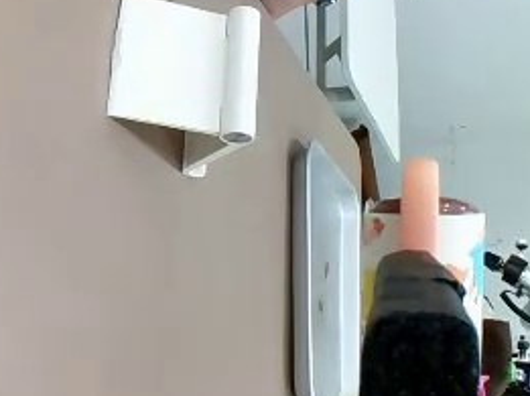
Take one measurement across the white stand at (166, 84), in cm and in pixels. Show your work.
Real size ~ 10.9 cm
Opposite edges: (109, 78), (256, 95)
Size in the image = sqrt((256 - 109)**2 + (95 - 78)**2) = 148 px
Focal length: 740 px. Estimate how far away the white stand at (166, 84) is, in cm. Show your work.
Distance = focal length * real size / size in the image = 740 * 10.9 / 148 = 54.5 cm
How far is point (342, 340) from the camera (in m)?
1.026
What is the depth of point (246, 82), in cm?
53.4
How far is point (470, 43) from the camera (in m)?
3.394
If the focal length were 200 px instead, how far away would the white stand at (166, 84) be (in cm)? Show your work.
Distance = focal length * real size / size in the image = 200 * 10.9 / 148 = 14.7 cm
